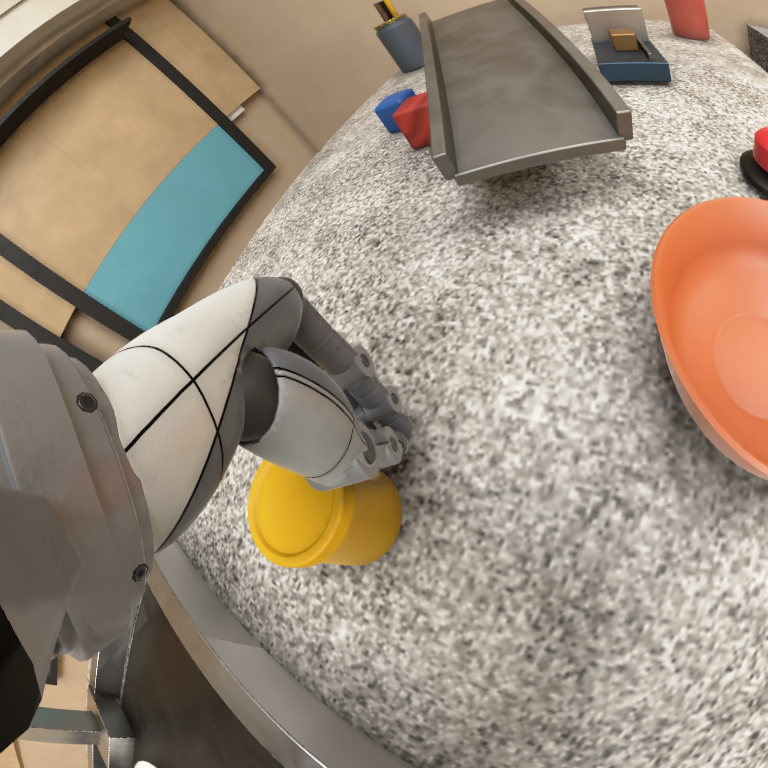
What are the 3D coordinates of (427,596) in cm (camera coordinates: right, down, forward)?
(2.3, 11.4, 16.2)

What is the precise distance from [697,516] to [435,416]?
0.16 metres

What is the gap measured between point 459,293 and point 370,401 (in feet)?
0.39

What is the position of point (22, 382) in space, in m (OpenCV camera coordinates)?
(-0.050, 0.000, 0.030)

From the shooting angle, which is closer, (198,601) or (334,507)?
(334,507)

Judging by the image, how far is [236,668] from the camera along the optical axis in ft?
0.51

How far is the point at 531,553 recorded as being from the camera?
5.75 inches

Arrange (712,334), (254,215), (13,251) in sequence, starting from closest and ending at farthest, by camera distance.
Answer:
(712,334) < (13,251) < (254,215)

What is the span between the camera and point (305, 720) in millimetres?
129

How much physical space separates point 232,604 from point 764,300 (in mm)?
423

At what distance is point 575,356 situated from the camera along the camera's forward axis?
0.18 meters

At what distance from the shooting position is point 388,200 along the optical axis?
1.162 ft

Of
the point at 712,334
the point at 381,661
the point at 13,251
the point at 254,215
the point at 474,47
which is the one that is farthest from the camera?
the point at 254,215

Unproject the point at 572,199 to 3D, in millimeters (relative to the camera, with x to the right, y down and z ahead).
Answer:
(149, -146, 221)

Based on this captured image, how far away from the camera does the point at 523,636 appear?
0.13 metres

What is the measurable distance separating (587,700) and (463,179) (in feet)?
1.06

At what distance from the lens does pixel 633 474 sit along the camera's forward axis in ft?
0.44

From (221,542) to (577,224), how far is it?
1.268 feet

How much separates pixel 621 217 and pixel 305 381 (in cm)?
24.8

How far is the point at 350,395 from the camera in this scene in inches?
7.28

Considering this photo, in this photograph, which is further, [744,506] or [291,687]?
[291,687]

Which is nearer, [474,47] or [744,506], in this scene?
[744,506]

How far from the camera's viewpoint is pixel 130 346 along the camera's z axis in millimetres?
64
